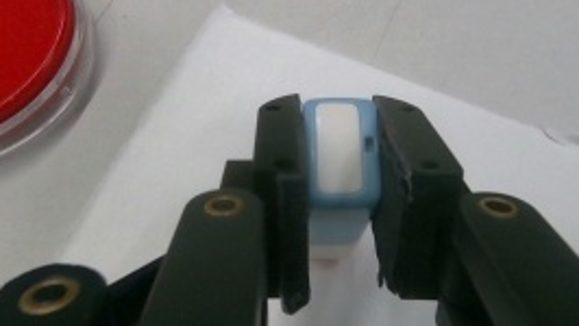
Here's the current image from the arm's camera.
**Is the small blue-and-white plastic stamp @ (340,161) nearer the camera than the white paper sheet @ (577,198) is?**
yes

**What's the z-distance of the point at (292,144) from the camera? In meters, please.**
0.096 metres

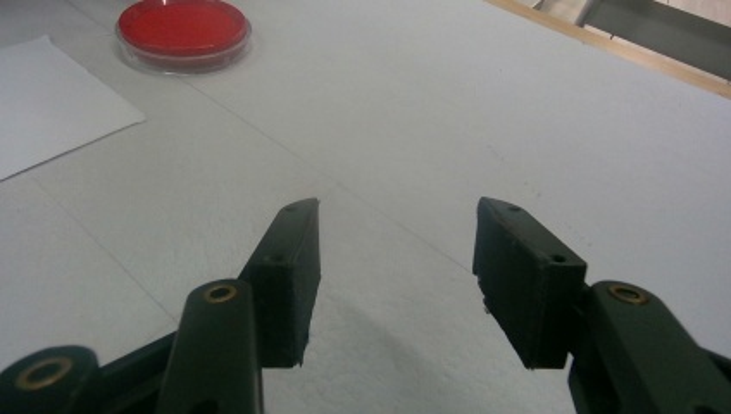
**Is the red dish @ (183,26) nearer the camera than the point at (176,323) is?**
no

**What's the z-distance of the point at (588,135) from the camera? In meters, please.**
0.246 metres

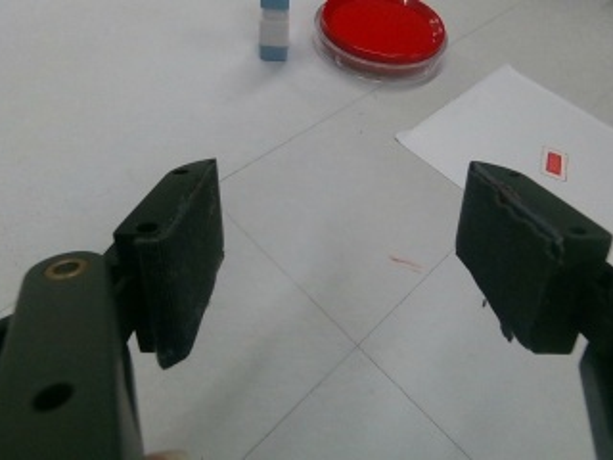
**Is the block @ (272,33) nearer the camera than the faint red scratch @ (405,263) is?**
no

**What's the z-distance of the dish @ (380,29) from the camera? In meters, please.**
0.244 metres

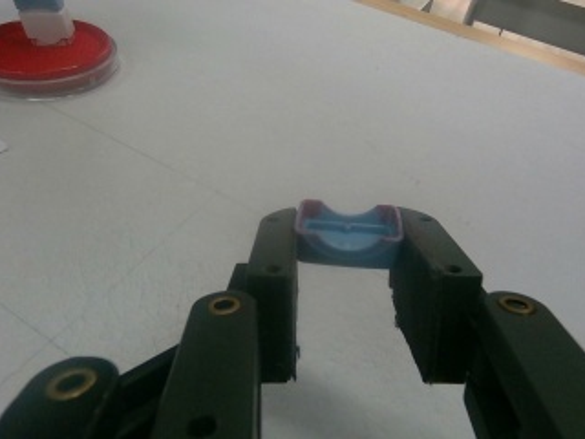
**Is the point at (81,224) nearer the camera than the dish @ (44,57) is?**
yes

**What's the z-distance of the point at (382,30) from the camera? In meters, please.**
0.352 metres

